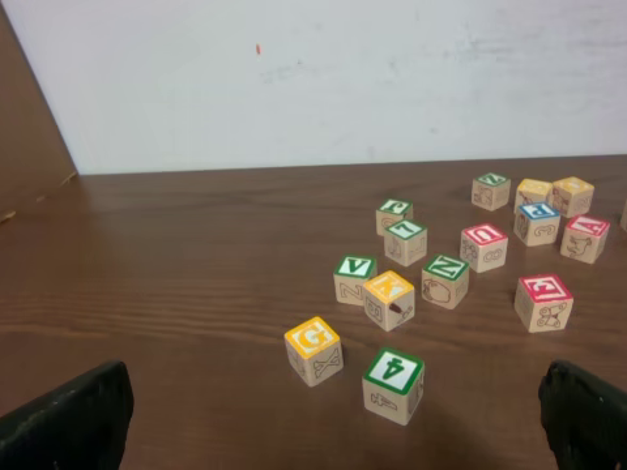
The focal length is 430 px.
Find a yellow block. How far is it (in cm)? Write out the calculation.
Position in the image: (385, 286)
Edges: (372, 294), (403, 279)
Span in pixels = √((403 − 372)² + (294 − 279)²) = 34 px
Physical span ≈ 2.8 cm
Depth = focal length × physical span ÷ span in pixels = 430 × 2.8 ÷ 34 = 35.4 cm
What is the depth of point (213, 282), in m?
0.412
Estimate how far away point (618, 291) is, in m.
0.344
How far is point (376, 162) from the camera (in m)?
0.620
